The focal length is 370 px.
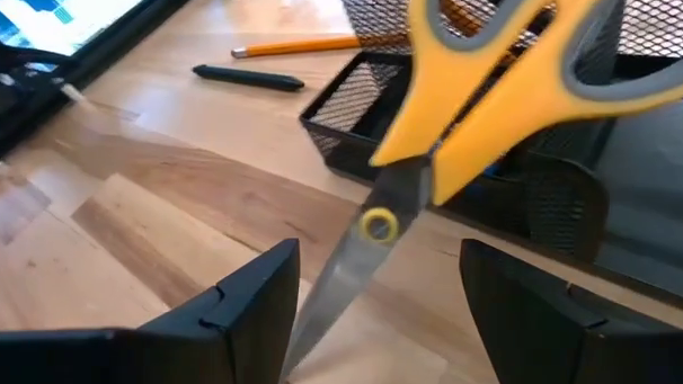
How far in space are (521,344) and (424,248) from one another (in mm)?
74

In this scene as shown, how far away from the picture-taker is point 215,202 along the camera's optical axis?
0.218 meters

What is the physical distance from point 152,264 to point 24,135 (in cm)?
32.6

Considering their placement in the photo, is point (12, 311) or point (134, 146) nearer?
point (12, 311)

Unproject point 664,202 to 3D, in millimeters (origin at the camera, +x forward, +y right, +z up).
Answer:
(123, 113, -4)

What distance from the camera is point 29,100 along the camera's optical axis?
0.405 meters

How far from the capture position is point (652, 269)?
0.369 feet

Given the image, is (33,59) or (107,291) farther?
(33,59)

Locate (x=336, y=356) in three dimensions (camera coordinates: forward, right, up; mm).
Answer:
(136, -2, -61)

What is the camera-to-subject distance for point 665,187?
126mm

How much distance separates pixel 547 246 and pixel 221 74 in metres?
0.279

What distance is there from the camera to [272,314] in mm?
80

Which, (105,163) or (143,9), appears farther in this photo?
(143,9)

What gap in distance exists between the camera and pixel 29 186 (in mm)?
334

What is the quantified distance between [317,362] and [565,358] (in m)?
0.096

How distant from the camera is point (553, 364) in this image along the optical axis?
6.4 centimetres

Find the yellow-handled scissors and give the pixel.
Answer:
(478, 112)

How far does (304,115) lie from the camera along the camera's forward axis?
185mm
